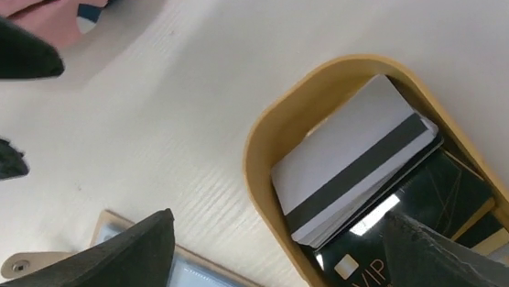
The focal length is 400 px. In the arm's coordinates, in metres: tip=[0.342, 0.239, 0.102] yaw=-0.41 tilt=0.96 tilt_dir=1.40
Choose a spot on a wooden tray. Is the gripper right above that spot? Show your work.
Wooden tray: at (328, 86)
Where the gripper would land: (314, 208)
Offset right in the image ≈ 0.006 m
Offset up in the image ≈ 0.065 m
Image right, in the arm's axes = (cos(yaw), sin(yaw)) = (cos(-0.41), sin(-0.41)) = (0.917, -0.399)
Image up, in the arm's axes = (-sin(yaw), cos(yaw)) = (0.399, 0.917)
Move = offset right * image right + offset up * image up = 0.006 * (0.917, -0.399) + 0.065 * (0.399, 0.917) = (0.031, 0.057) m
Goal = tip + move = (0.342, 0.239) + (0.031, 0.057) = (0.373, 0.296) m
Distance to move = sqrt(0.031^2 + 0.057^2) = 0.065 m
Lined up (within 0.02 m)? 0.065 >= 0.02, so no
